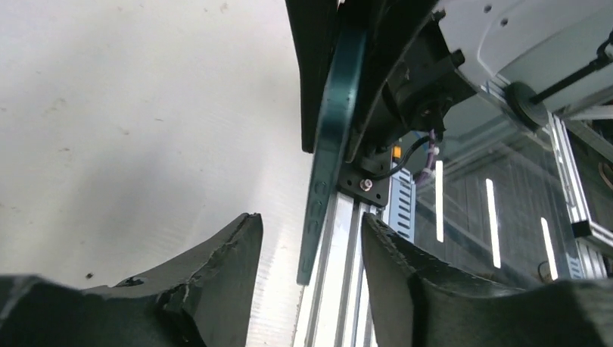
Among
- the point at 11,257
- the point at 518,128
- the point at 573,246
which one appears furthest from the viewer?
the point at 518,128

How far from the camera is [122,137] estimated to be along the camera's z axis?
0.890ft

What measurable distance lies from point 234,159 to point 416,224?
0.762 ft

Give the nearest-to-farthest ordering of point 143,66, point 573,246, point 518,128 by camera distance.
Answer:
point 143,66
point 573,246
point 518,128

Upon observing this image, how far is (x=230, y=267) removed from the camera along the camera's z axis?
9.8 cm

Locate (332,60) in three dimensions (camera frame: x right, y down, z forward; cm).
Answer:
(0.7, -3.2, 9.4)

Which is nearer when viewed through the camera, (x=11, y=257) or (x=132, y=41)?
(x=11, y=257)

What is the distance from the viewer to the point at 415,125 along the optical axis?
31.6 cm

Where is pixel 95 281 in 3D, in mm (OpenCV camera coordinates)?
(-144, 74, 224)

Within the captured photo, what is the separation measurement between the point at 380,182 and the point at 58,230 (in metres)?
0.303

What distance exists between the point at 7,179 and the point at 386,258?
0.854 feet

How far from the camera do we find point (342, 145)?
9.0cm

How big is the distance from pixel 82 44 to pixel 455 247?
0.455 meters

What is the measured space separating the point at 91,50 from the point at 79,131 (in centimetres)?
8.1

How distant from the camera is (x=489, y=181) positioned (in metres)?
0.514

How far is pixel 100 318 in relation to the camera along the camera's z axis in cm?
4.5

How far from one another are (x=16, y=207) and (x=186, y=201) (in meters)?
0.109

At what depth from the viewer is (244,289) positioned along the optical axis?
0.117m

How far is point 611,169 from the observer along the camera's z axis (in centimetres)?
245.0

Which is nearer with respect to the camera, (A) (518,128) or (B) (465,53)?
(B) (465,53)

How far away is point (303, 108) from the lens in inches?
4.83

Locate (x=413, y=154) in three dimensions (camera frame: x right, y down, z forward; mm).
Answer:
(147, -25, 448)
